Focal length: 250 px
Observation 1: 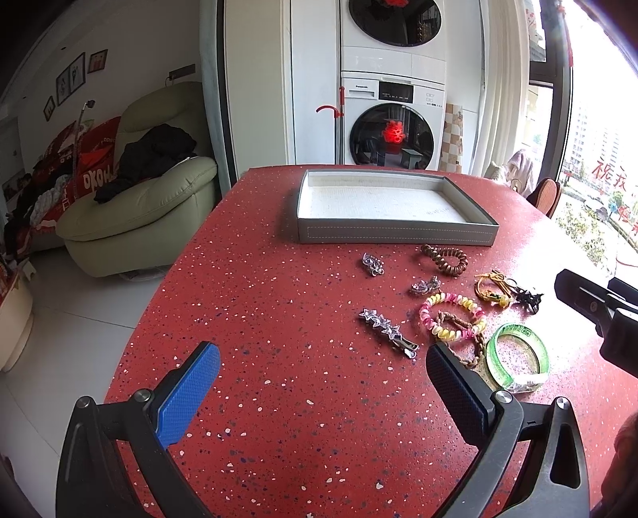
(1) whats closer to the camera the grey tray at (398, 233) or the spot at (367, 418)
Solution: It's the spot at (367, 418).
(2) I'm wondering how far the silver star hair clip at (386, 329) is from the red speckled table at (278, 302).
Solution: It comes to 10.5 cm.
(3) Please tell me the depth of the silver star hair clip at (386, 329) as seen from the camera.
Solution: The depth is 19.8 cm.
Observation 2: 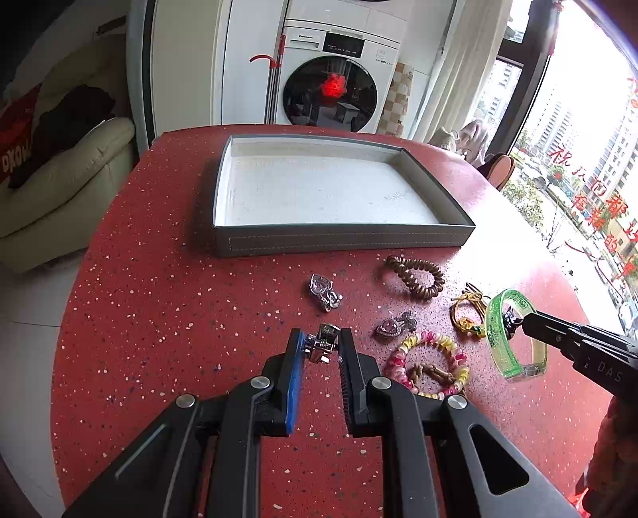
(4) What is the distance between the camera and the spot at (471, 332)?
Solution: 19.4 cm from the camera.
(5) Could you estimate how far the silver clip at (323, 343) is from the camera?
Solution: I'd say 12.0 cm.
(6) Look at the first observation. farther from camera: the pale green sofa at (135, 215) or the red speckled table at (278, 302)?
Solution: The pale green sofa sits farther back.
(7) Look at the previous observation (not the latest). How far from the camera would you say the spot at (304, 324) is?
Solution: I'd say 21.5 cm.
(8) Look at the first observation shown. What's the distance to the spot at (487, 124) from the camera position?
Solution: It's roughly 94.2 cm from the lens.
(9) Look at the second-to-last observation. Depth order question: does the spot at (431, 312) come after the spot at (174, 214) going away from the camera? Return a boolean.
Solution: false
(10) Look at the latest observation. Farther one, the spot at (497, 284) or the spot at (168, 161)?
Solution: The spot at (168, 161) is further.
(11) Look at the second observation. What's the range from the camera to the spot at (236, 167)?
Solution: Somewhere near 30.2 cm.
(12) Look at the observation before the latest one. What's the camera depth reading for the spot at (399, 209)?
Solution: The depth is 37.6 cm.
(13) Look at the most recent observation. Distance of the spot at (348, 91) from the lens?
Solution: 101.0 cm.
